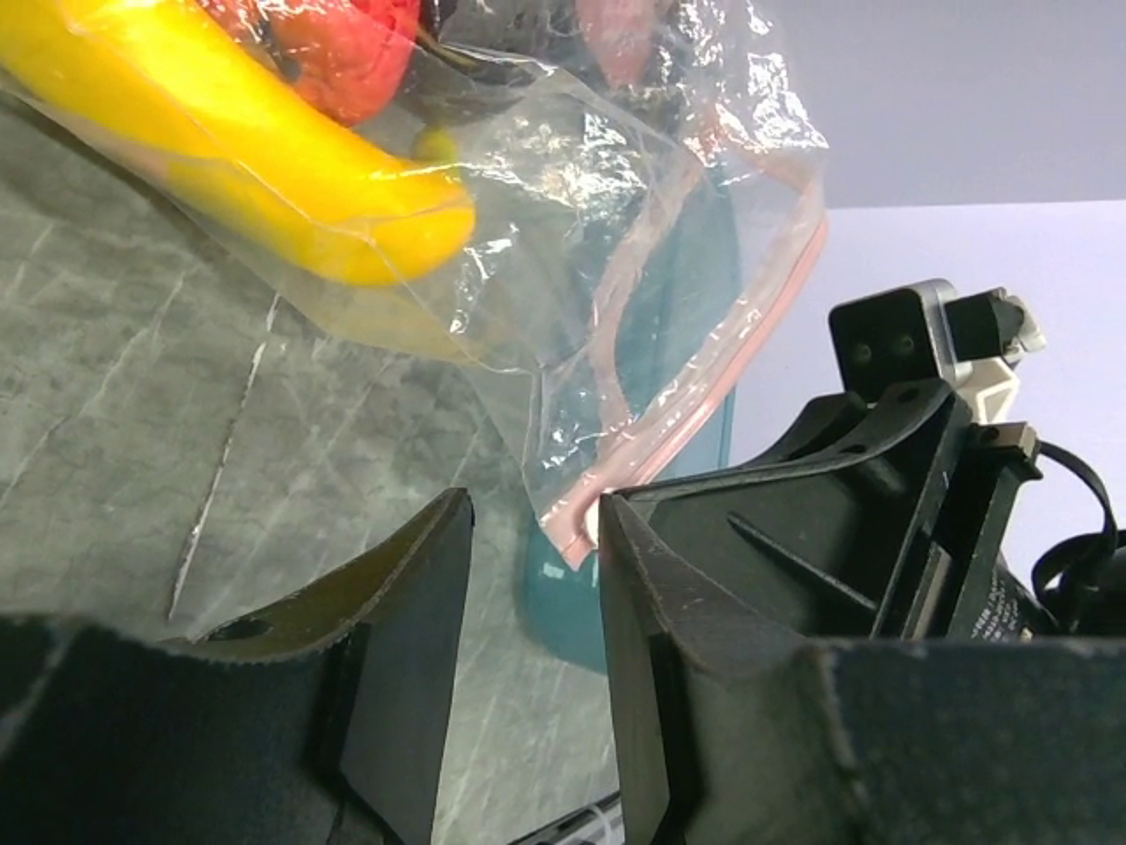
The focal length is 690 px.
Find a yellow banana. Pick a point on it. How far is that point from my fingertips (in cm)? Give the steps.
Where the fingertips would meet: at (533, 509), depth: about 14.9 cm
Yellow banana: at (143, 78), depth: about 13.6 cm
Forward = object depth - fingertip depth = 13.6 - 14.9 = -1.3 cm
Right of the fingertips: about -7.8 cm
Down from the fingertips: about -8.8 cm
Distance = sqrt(forward^2 + right^2 + down^2) = sqrt((-1.3)^2 + (-7.8)^2 + (-8.8)^2) = 11.8 cm
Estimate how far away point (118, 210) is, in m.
0.17
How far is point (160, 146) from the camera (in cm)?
14.5
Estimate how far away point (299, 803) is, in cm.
6.3
